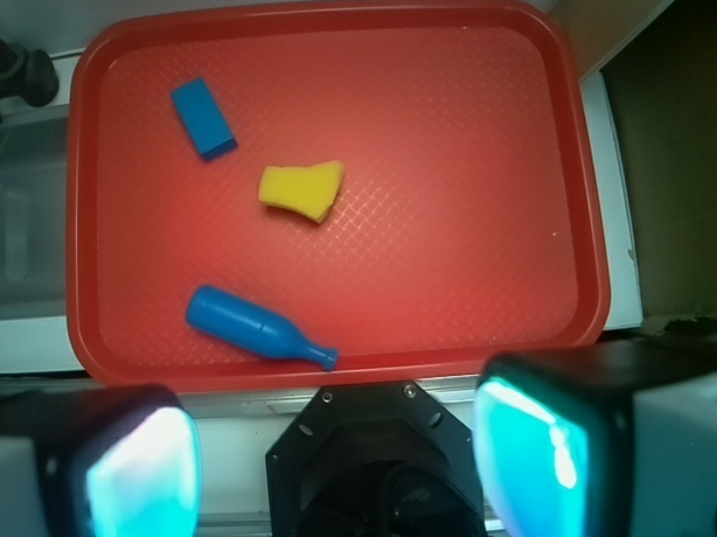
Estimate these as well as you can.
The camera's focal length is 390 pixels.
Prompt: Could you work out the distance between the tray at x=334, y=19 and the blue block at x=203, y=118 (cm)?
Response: Just about 13.0 centimetres.

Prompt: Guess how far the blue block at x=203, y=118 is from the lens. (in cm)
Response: I'd estimate 28.5 centimetres.

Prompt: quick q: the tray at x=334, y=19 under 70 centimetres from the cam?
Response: yes

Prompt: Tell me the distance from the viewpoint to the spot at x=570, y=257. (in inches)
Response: I'd estimate 11.7 inches.

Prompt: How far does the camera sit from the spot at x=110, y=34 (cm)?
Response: Roughly 28.4 centimetres.

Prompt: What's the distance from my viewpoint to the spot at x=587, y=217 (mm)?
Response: Its depth is about 289 millimetres.

